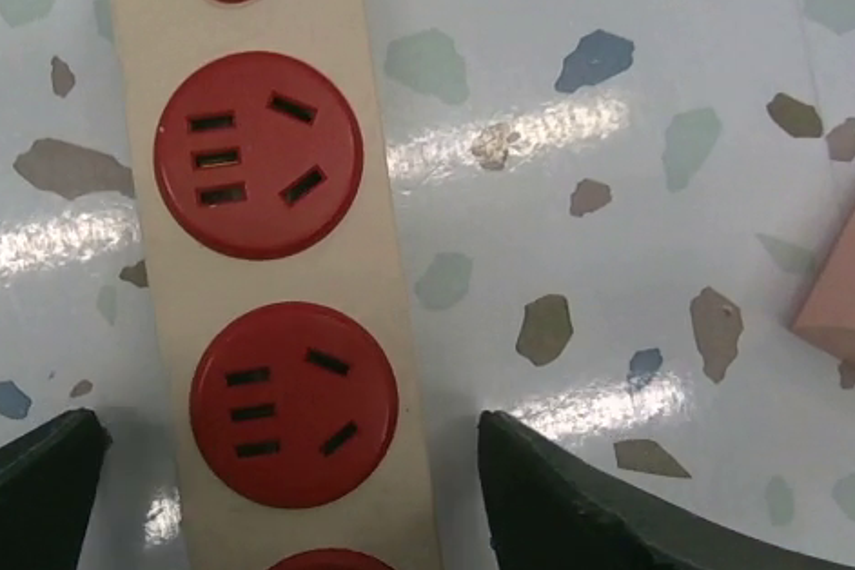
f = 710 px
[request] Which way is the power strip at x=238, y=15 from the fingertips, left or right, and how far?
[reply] It's 0.7cm left.
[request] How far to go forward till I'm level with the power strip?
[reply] About 4.2cm along the axis.
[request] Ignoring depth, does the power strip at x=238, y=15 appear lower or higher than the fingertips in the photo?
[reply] In the photo, the power strip at x=238, y=15 appears higher than the fingertips.
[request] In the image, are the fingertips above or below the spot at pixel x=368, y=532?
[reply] In the image, the fingertips are above the spot at pixel x=368, y=532.
